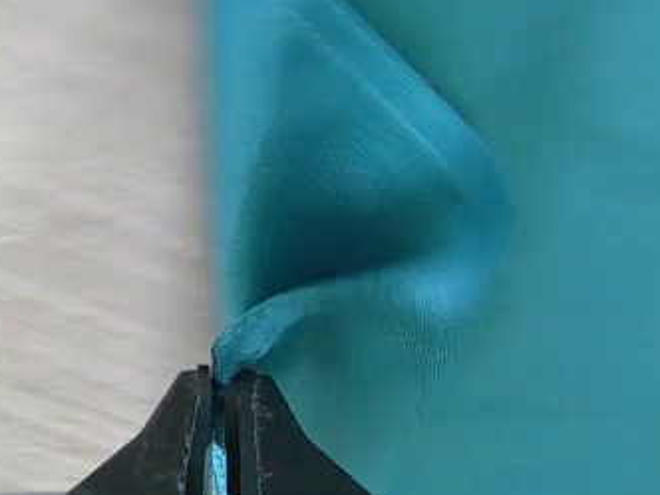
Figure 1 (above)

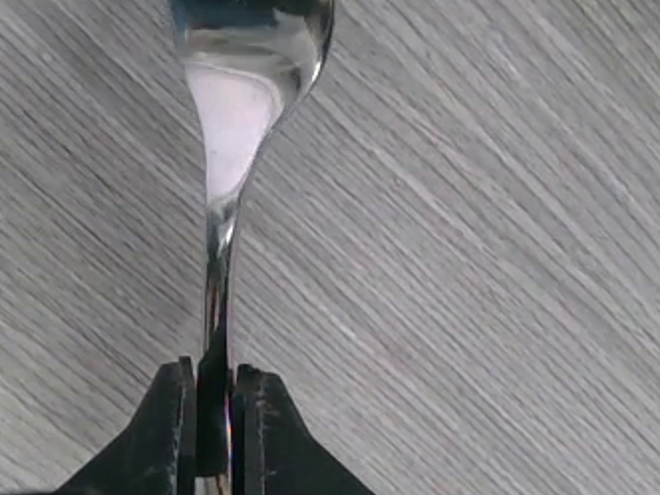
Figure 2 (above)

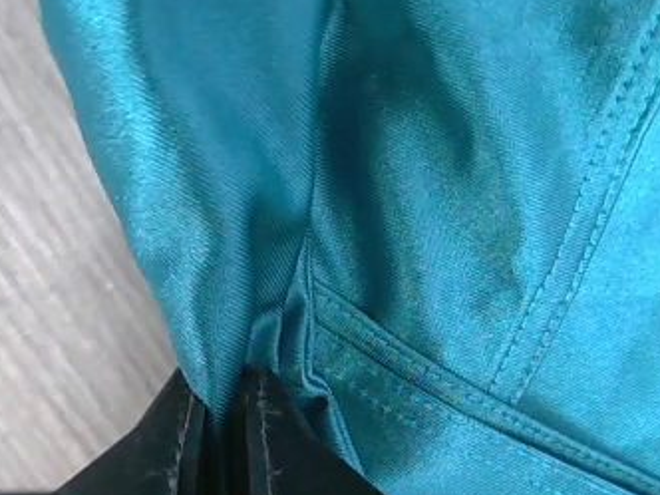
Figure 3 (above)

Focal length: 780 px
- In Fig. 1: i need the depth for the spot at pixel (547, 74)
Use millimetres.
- 150 mm
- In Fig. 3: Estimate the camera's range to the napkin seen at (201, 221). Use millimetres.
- 123 mm
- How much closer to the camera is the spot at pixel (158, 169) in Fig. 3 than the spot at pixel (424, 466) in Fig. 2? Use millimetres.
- 84 mm
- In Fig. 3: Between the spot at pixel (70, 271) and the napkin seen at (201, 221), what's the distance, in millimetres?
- 40 mm
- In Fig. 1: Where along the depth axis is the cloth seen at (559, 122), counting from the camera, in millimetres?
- 153 mm
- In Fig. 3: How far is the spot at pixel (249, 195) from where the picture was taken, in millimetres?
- 130 mm
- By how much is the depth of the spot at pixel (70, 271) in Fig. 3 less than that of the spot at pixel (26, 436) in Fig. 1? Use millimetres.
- 35 mm
